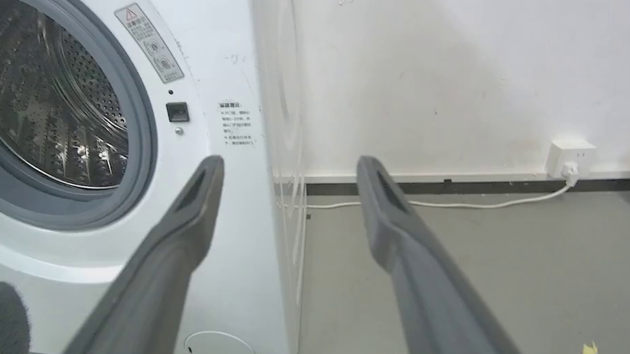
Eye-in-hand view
Give me the range from the camera to the socket at pixel (571, 154).
Answer:
About 89.3 cm.
closer to camera: the spot at (417, 241) or the spot at (130, 101)?
Answer:
The spot at (417, 241).
what depth is the spot at (228, 151) at
Answer:
About 34.2 cm.
The spot at (375, 16) or the spot at (60, 231), which one's closer?
Answer:
The spot at (60, 231).
If you stretched a string from the socket at pixel (571, 154) straight to the spot at (375, 16), how long would it be?
Answer:
About 60.6 cm.
Which sits closer to the camera, the spot at (126, 41) or the spot at (108, 211), in this frame?
Answer:
The spot at (126, 41).
How far are the spot at (130, 101) and the spot at (417, 241) from each other?
Answer:
About 34.5 cm.
Please compute the straight-line distance between the spot at (60, 231) and the spot at (228, 151).
Answer:
About 30.7 cm.
